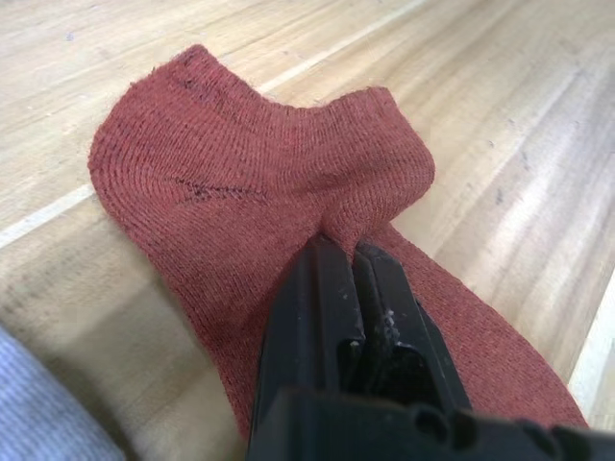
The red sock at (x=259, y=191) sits 0.105 m from the camera.
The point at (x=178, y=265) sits 0.090 m from the camera.
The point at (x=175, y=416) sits 0.086 m from the camera.
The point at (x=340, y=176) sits 0.108 m from the camera.
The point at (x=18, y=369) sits 0.071 m from the camera.
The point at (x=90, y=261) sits 0.098 m from the camera.
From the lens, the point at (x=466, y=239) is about 0.129 m away.
